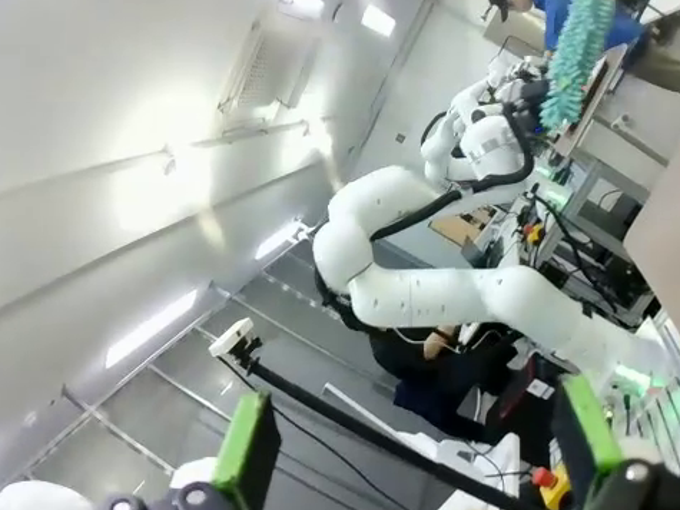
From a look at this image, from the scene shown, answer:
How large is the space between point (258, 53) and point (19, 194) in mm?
1718

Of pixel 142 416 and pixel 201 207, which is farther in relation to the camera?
pixel 201 207

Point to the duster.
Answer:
(580, 46)

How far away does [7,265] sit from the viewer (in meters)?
1.809

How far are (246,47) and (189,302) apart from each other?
1978 mm

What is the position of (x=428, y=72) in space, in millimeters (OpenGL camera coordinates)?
(1061, 2241, -5973)

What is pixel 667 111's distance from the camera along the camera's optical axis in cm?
302.1

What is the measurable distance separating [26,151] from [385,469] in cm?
321.1

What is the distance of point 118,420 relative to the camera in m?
2.731

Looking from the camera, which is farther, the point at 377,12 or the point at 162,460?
the point at 377,12

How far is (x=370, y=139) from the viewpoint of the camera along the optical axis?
640.3 centimetres

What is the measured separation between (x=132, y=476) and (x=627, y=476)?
2925mm

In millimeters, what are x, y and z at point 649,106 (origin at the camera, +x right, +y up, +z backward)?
(2159, 1053, -3062)

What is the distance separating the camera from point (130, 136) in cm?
225.2

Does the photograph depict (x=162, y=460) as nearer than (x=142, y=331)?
Yes

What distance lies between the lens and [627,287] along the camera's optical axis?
2294mm

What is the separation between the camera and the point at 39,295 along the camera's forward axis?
2.117m

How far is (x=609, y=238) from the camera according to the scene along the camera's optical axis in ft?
7.519
